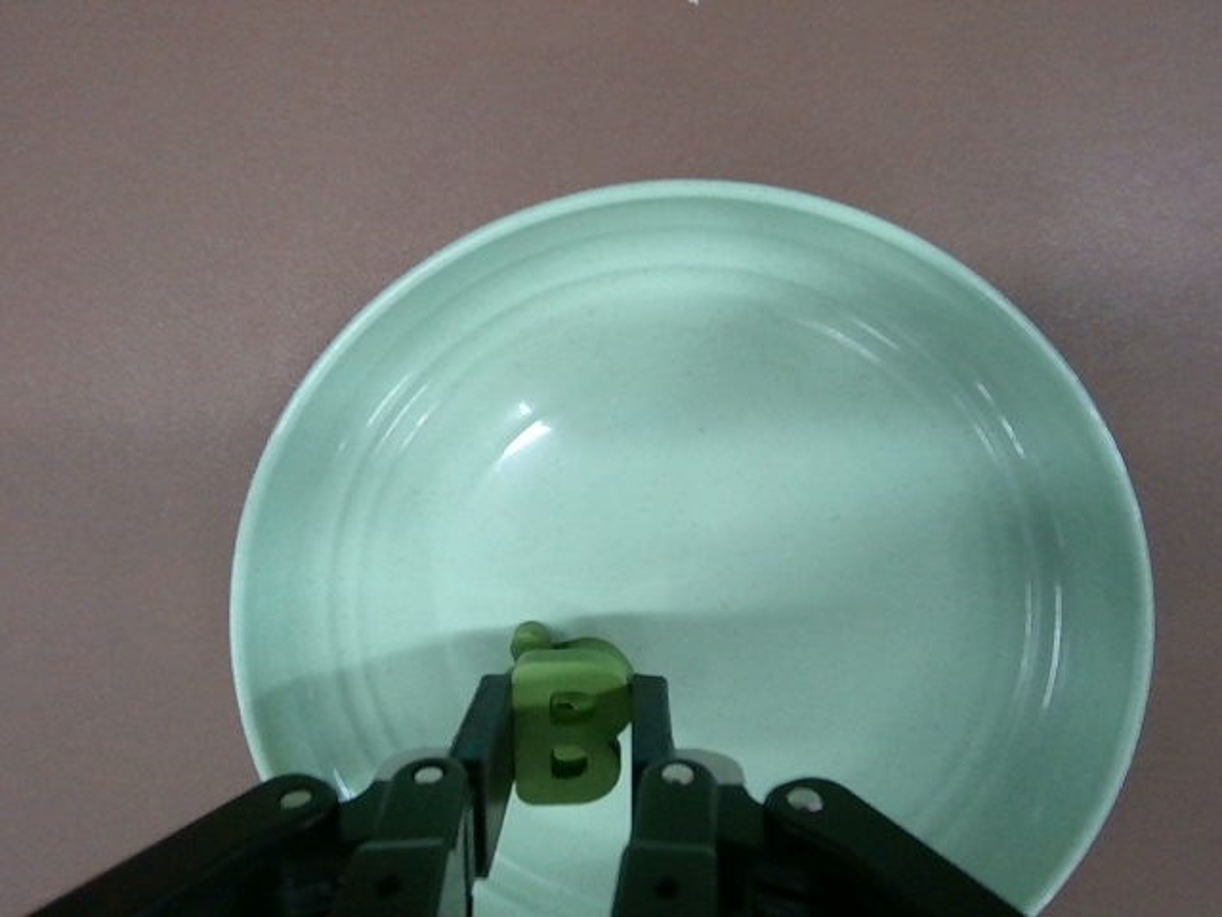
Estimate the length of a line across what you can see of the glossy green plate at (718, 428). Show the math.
Physical size ~ 18.6 cm
Edge pixels: (272, 440), (1149, 592)
Apparent size = sqrt((1149 - 272)**2 + (592 - 440)**2) = 890 px
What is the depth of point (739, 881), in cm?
10.7
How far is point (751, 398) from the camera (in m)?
0.174
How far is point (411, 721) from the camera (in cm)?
18.8
